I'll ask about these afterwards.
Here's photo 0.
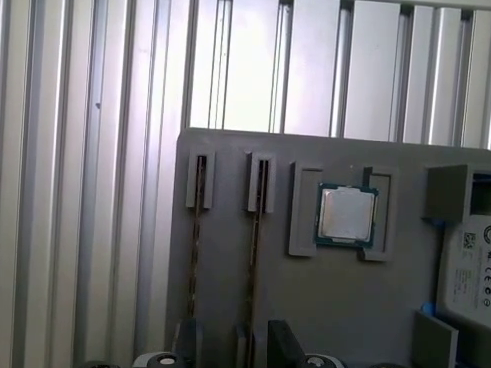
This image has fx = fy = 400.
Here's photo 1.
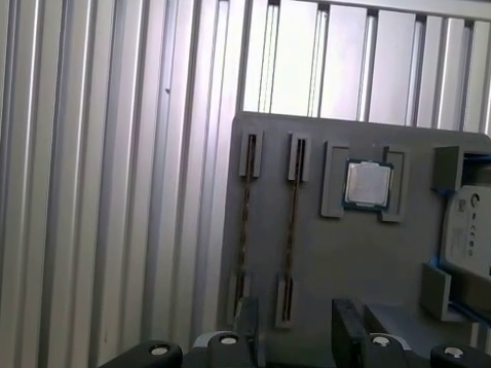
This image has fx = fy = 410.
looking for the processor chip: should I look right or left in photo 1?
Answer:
right
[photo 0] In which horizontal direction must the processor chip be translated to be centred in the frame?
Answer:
left
